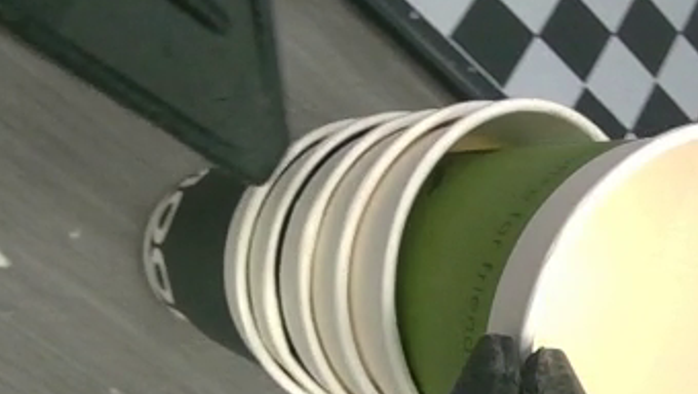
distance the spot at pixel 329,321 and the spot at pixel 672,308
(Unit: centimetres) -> around 7.8 centimetres
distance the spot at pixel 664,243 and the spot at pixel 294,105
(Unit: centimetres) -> around 22.1 centimetres
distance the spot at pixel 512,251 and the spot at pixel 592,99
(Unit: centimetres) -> around 30.2 centimetres
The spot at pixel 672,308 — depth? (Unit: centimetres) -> around 19.2 centimetres
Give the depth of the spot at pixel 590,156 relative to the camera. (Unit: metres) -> around 0.159 metres
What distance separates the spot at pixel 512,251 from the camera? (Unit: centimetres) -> around 15.0 centimetres
